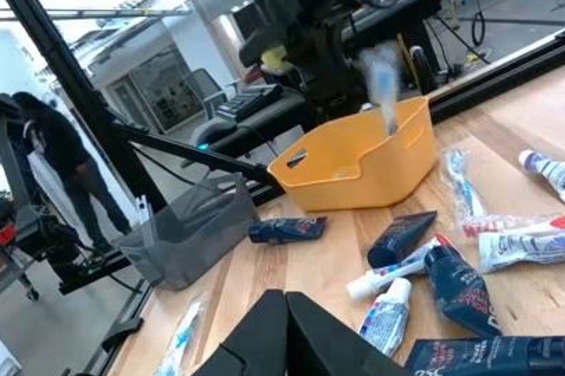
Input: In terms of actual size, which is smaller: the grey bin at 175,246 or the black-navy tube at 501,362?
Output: black-navy tube
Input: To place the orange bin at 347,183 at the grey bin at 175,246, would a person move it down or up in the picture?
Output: down
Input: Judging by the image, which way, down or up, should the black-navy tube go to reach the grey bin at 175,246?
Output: up
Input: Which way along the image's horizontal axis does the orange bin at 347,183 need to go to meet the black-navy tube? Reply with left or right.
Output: right
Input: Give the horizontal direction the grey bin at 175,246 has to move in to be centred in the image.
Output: right
